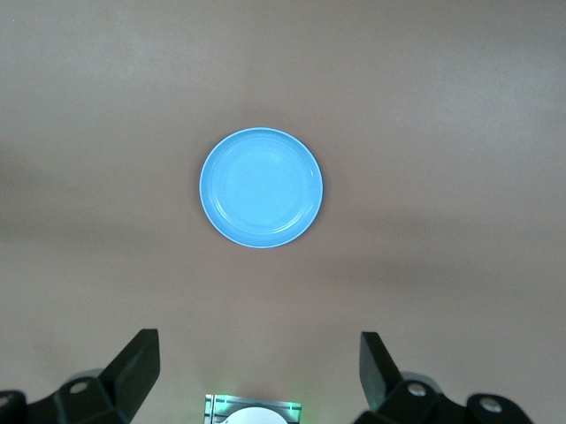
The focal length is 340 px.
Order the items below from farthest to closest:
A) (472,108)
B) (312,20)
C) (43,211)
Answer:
(43,211) → (472,108) → (312,20)

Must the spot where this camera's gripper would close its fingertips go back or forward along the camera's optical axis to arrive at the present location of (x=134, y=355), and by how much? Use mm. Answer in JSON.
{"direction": "back", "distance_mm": 38}

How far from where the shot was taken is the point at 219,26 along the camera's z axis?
51.0 centimetres

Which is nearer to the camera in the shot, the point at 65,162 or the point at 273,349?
the point at 65,162

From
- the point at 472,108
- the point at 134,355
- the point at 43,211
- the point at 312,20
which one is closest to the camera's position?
the point at 134,355

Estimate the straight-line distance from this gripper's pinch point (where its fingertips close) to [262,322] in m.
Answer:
0.496

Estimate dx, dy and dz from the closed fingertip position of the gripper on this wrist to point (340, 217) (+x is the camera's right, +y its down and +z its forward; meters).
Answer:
(0.106, -0.052, 0.423)

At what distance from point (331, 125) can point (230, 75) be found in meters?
0.176

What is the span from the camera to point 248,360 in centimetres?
65.8

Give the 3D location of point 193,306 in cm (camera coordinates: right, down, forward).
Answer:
(-16.9, 17.0, 62.7)

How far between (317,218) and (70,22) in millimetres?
484

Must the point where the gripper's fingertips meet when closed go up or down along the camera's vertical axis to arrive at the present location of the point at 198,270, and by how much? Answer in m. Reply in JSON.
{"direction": "down", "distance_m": 0.043}

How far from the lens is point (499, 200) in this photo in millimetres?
580

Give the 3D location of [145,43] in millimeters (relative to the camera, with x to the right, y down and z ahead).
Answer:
(-212, -258, 515)

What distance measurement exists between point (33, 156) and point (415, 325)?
0.730 metres

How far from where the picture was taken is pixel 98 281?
614 millimetres

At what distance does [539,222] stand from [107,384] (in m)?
0.694

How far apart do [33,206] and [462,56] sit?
743 millimetres

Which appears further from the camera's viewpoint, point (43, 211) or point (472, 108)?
point (43, 211)

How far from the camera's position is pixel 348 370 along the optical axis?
66.5cm

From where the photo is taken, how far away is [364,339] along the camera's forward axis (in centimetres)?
13.8

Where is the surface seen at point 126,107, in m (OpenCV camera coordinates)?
(-0.252, -0.168, 0.539)

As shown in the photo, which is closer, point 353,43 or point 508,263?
point 353,43

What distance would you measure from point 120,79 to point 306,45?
0.959 ft

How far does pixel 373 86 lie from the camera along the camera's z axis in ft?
1.750

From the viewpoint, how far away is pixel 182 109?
541mm

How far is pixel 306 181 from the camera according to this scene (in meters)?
0.564
